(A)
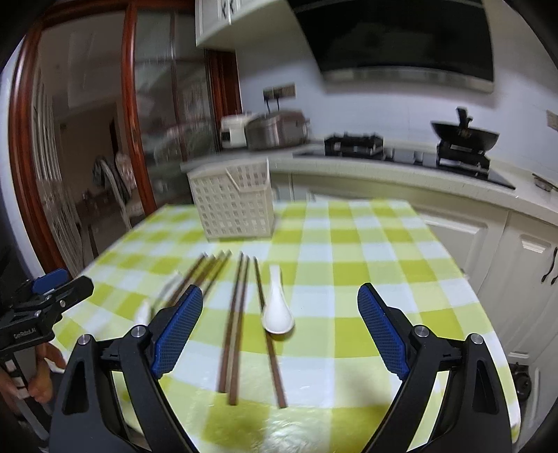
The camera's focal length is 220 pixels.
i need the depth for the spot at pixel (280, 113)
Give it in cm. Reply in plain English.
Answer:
Approximately 95.3 cm.
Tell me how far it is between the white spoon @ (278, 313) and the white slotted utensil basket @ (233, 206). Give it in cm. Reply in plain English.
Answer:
That's roughly 23.5 cm.
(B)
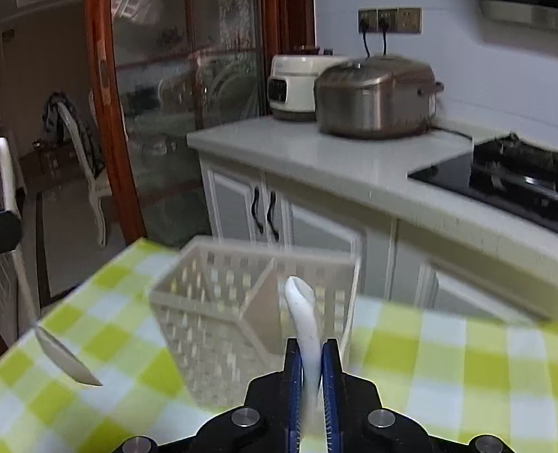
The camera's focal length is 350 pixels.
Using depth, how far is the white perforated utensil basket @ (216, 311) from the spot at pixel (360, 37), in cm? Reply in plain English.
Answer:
About 120.9 cm apart.
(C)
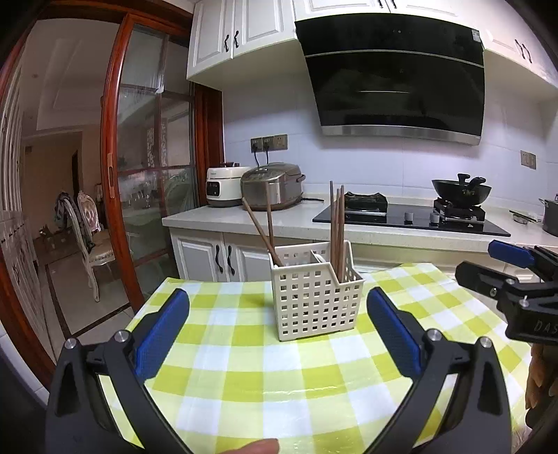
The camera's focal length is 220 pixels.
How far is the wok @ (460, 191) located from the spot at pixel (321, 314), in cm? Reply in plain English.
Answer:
Approximately 73.9 cm.
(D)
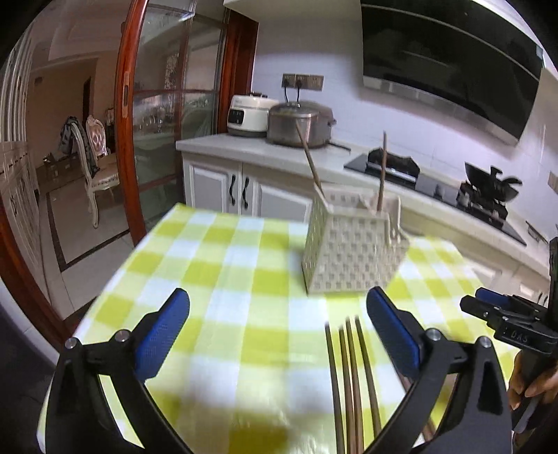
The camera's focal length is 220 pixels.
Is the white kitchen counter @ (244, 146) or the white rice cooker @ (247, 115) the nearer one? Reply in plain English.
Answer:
The white kitchen counter is in front.
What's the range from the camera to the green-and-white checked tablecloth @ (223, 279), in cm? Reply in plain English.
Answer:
Roughly 32.6 cm from the viewpoint.
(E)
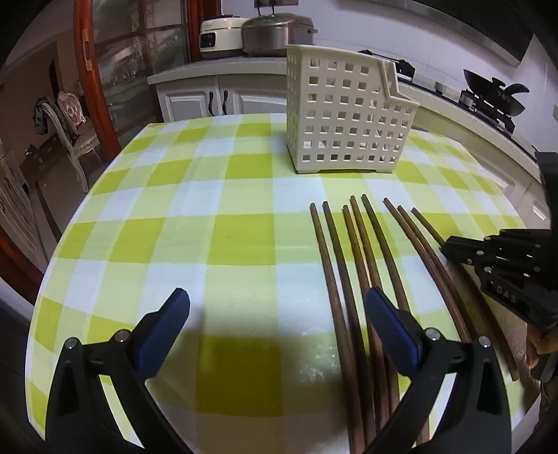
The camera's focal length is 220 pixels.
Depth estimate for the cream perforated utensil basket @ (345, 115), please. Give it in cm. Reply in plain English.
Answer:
Depth: 19.4 cm.
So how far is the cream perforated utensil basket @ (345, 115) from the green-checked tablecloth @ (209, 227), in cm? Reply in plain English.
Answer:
They're about 17.8 cm apart.
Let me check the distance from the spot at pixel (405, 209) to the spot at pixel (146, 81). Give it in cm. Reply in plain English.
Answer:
My estimate is 126.1 cm.
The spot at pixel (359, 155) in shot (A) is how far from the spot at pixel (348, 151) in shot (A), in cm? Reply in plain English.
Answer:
Best guess: 9.4 cm.
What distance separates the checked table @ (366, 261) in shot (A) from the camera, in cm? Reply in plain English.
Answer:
Maybe 33.1 cm.
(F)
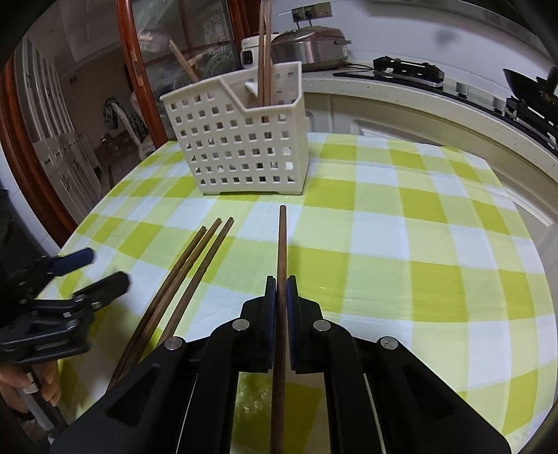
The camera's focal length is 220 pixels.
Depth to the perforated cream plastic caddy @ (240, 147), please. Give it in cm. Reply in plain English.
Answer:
It's 21.6 cm away.
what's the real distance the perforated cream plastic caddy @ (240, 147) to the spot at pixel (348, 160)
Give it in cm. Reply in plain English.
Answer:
Looks like 16.5 cm.
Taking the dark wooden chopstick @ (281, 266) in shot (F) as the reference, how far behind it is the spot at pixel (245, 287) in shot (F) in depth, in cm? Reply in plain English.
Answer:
Something like 4.0 cm.
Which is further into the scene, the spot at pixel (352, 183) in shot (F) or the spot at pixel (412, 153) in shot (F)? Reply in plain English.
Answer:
the spot at pixel (412, 153) in shot (F)
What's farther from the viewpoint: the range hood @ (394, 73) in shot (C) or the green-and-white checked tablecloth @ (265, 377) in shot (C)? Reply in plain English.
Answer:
The range hood.
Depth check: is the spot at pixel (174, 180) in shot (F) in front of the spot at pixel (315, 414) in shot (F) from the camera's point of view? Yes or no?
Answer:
No.
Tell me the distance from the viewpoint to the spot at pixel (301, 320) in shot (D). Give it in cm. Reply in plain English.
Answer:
The spot at pixel (301, 320) in shot (D) sits about 27.6 cm away.
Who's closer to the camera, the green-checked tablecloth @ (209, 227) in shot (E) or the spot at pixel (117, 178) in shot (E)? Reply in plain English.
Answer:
The green-checked tablecloth @ (209, 227) in shot (E) is nearer.
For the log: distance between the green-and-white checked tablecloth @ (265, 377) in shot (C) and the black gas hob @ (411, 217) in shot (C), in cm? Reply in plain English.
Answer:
It comes to 65.4 cm.
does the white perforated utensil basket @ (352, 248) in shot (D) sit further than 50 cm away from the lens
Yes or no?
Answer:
No.
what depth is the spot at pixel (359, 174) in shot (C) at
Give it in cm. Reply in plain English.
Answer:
Around 111.1 cm.
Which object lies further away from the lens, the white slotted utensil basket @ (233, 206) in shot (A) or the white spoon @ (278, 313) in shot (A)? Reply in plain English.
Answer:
The white slotted utensil basket, by depth.
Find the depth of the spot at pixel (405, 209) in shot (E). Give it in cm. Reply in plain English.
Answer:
Approximately 21.7 cm.
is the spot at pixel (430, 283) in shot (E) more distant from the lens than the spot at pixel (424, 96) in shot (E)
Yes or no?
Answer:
No.
